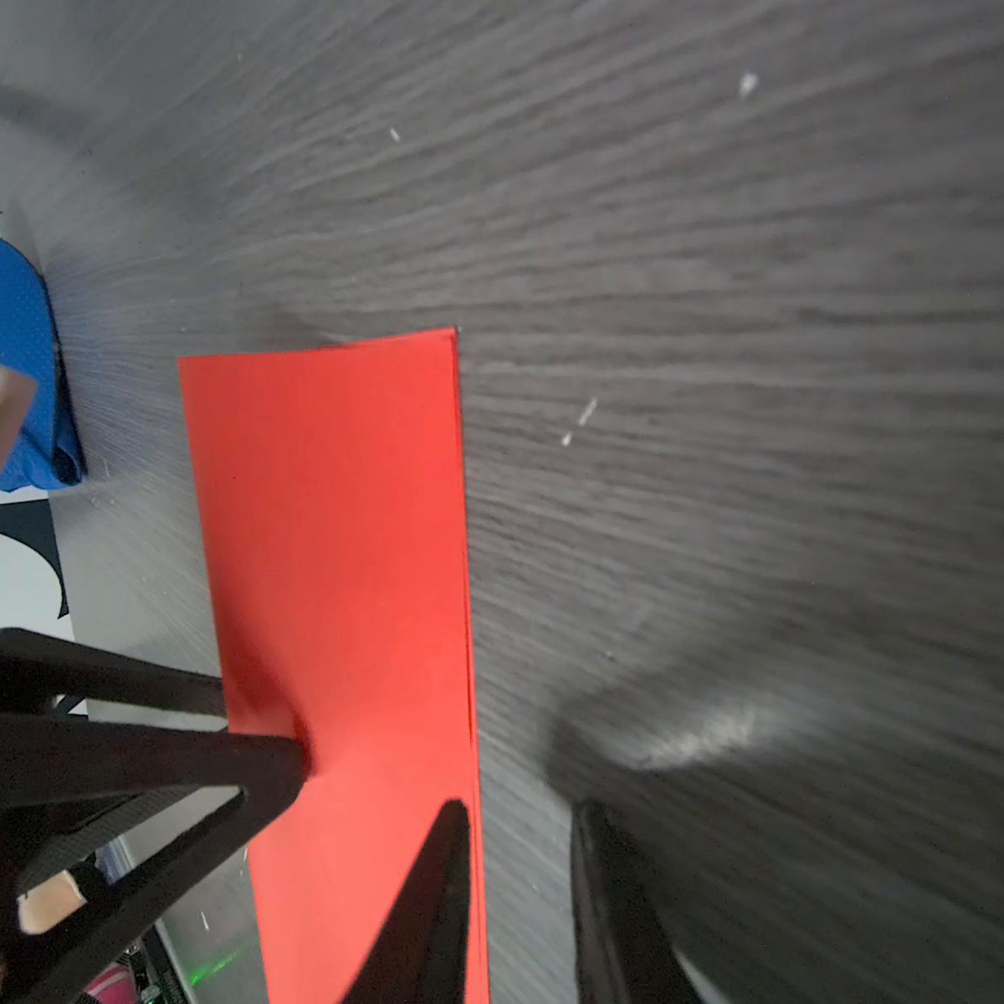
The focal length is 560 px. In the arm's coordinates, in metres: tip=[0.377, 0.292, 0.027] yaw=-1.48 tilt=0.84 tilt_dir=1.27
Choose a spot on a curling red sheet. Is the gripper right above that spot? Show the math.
Curling red sheet: at (326, 433)
Where the gripper would land: (554, 802)
Offset right in the image ≈ -0.057 m
Offset up in the image ≈ 0.059 m
Image right, in the arm's axes = (cos(yaw), sin(yaw)) = (cos(-1.48), sin(-1.48)) = (0.091, -0.996)
Image up, in the arm's axes = (-sin(yaw), cos(yaw)) = (0.996, 0.091)
Move = offset right × image right + offset up × image up = -0.057 × (0.091, -0.996) + 0.059 × (0.996, 0.091) = (0.054, 0.062) m
New position = tip + move = (0.377, 0.292) + (0.054, 0.062) = (0.431, 0.354) m
Length of the move = √(0.054² + 0.062²) = 0.082 m
Lined up (within 0.02 m)? 0.082 ≥ 0.02, so no
